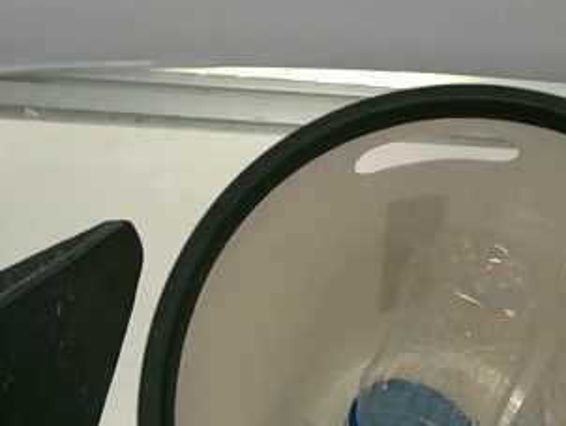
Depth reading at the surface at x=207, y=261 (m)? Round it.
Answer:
0.22
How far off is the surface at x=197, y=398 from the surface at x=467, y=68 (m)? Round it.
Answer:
0.36
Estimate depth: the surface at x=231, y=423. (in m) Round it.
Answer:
0.24
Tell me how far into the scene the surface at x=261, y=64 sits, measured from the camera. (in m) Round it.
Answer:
0.54
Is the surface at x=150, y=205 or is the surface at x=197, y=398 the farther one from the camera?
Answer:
surface at x=150, y=205
